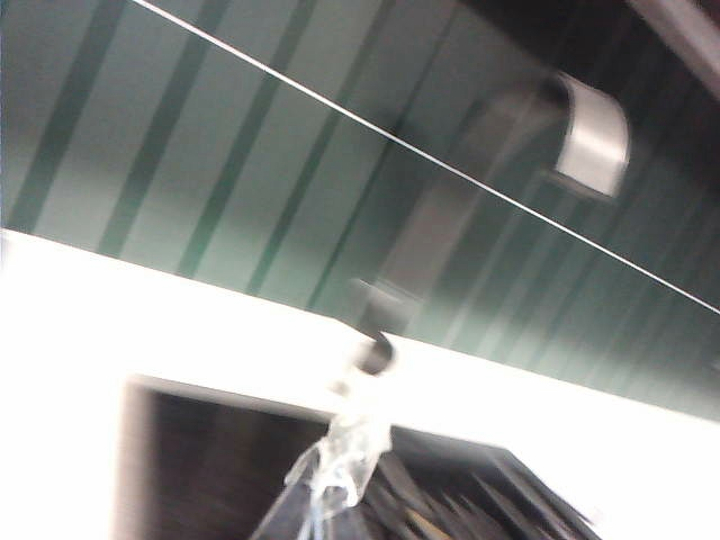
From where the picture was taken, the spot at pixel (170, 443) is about 16in away.
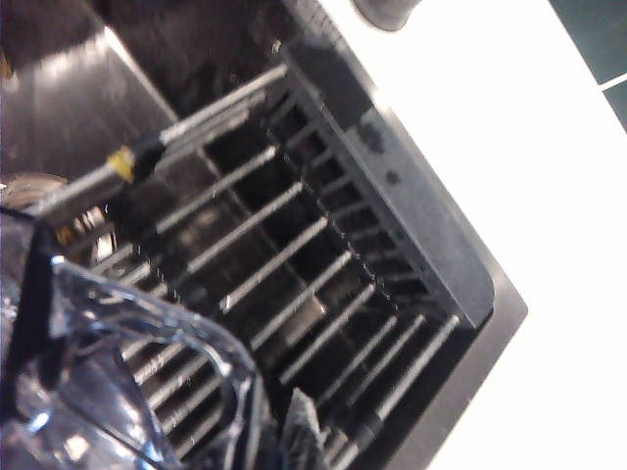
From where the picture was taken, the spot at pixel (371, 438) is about 10in away.
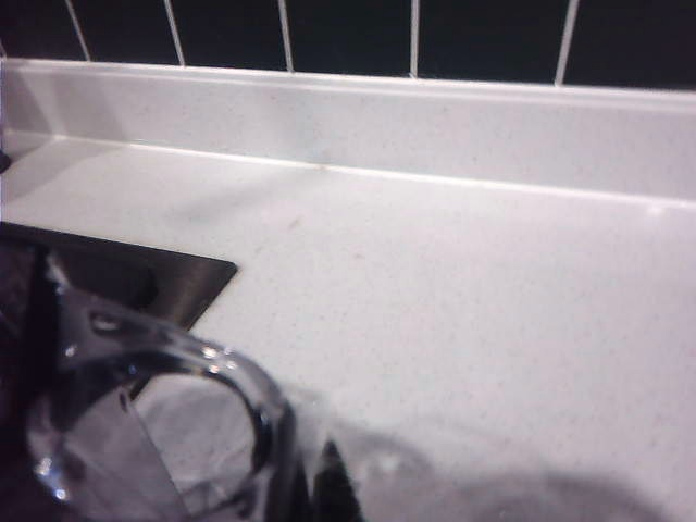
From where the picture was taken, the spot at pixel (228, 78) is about 12in away.
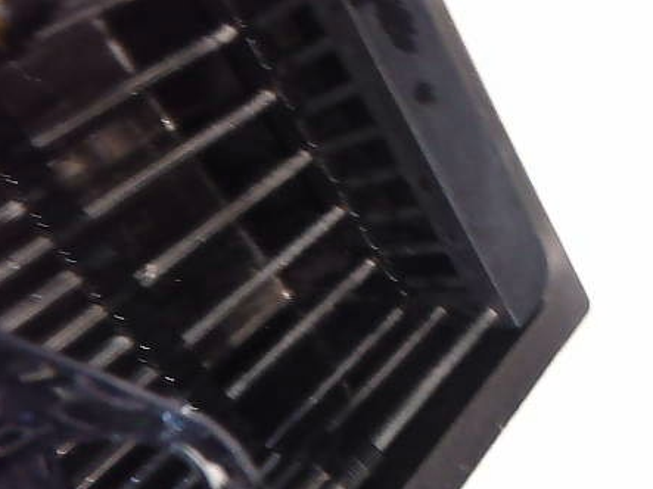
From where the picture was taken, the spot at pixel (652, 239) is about 15in away.
